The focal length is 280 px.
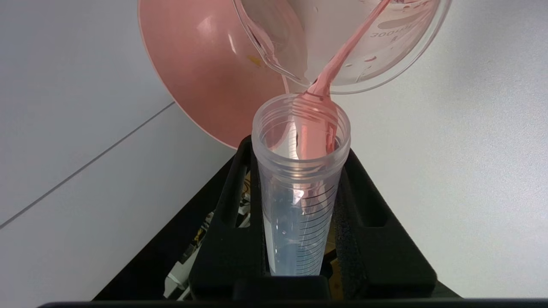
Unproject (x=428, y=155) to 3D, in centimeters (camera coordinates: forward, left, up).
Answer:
(23.7, -13.6, -0.3)

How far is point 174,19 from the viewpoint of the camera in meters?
0.234

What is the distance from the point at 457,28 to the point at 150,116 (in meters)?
0.371

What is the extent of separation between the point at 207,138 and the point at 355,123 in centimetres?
42.0

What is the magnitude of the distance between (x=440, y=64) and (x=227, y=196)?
0.578ft

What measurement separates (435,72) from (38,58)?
0.315m

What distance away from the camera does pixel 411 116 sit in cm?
22.3

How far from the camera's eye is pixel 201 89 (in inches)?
10.88

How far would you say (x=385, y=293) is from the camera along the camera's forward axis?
6.4 cm

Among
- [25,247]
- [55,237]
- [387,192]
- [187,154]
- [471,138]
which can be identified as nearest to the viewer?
[471,138]

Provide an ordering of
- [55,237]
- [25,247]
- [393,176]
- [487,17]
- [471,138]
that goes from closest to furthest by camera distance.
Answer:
[487,17], [471,138], [393,176], [25,247], [55,237]

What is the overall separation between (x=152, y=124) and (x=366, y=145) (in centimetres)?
31.1

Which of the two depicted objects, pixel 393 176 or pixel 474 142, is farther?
pixel 393 176

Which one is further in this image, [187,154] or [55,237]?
[187,154]

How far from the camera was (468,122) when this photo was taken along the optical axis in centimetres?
19.8

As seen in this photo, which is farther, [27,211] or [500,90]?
[27,211]

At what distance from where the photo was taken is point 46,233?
0.349 metres

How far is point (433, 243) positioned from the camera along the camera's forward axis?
1.005 feet

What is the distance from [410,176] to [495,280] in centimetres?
15.2

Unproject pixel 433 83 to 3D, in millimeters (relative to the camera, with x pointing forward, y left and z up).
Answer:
(196, -116, 49)

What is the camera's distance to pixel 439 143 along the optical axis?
0.223 metres

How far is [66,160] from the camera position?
31.6cm

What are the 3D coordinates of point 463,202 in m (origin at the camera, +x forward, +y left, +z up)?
(0.247, -0.174, -0.046)
